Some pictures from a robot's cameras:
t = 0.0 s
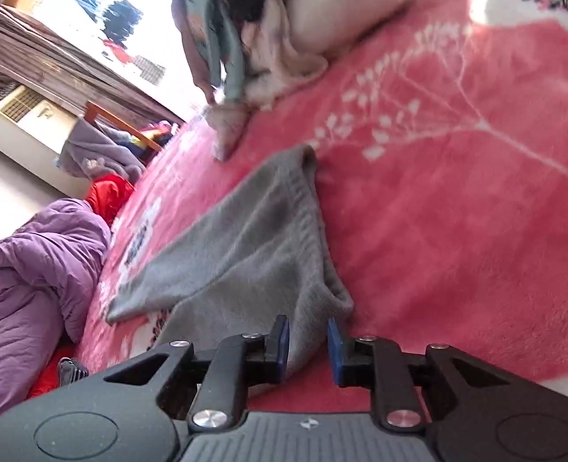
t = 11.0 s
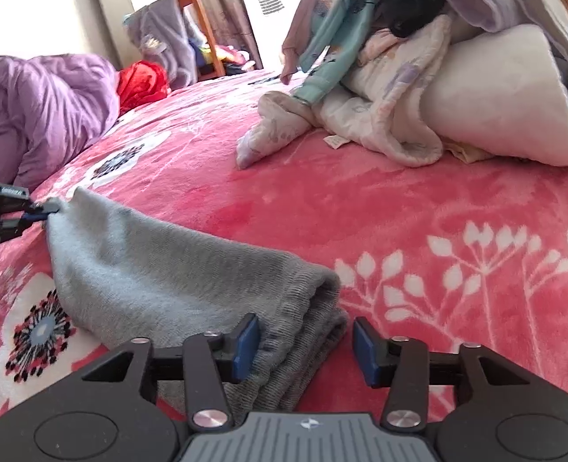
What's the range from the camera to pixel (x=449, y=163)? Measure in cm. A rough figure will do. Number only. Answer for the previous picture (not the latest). 18
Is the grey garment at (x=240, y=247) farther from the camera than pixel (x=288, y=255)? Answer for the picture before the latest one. yes
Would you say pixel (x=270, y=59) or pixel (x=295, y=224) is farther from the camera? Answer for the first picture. pixel (x=270, y=59)
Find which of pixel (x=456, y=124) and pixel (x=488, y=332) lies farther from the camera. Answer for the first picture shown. pixel (x=456, y=124)
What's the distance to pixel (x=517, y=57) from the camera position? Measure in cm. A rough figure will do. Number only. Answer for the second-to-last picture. 17
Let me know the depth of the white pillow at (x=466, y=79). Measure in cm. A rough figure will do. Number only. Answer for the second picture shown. 21
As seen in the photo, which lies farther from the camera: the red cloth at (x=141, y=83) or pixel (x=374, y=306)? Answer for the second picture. red cloth at (x=141, y=83)
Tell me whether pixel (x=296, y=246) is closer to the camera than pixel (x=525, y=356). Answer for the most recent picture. no
